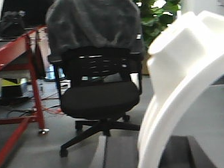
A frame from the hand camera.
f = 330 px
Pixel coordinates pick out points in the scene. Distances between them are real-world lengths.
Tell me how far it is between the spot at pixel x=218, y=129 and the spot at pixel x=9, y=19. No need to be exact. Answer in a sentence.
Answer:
The real-world distance between the spot at pixel x=218, y=129 and the spot at pixel x=9, y=19 is approximately 162 cm.
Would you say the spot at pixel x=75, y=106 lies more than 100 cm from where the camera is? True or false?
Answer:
True.
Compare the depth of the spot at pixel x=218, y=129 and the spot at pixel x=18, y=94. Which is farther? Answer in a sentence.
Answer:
For the spot at pixel x=218, y=129 versus the spot at pixel x=18, y=94, the deeper object is the spot at pixel x=18, y=94.
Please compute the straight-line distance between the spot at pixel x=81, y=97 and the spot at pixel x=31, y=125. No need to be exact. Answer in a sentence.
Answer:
The distance from the spot at pixel x=81, y=97 to the spot at pixel x=31, y=125 is 80 cm.
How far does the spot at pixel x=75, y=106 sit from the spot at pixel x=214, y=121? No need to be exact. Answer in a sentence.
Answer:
The spot at pixel x=214, y=121 and the spot at pixel x=75, y=106 are 107 cm apart.
